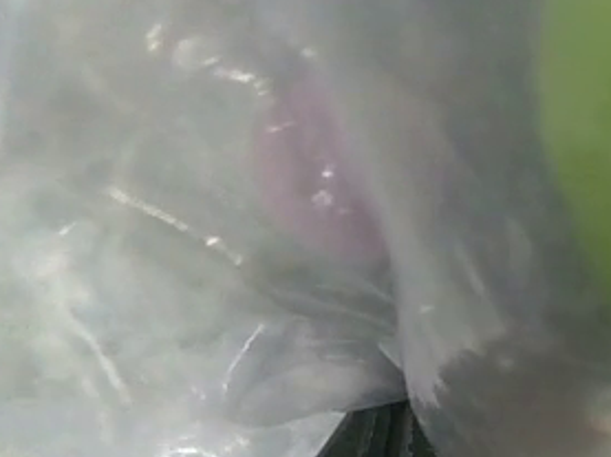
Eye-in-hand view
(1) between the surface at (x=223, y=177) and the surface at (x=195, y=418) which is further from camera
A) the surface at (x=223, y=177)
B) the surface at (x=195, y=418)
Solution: B)
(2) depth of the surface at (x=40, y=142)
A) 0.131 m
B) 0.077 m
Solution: A)
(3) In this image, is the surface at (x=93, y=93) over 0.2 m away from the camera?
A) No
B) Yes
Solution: A)
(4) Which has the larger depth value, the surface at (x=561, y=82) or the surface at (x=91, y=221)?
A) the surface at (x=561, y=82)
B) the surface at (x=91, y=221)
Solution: B)
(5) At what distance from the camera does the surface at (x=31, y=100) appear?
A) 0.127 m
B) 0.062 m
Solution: A)
